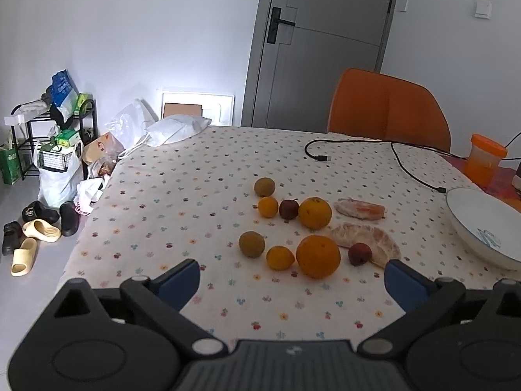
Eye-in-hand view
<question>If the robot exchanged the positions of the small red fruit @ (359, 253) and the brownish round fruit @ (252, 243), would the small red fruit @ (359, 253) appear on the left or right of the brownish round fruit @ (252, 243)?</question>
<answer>Left</answer>
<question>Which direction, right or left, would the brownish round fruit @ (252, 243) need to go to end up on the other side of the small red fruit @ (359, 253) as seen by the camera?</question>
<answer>Right</answer>
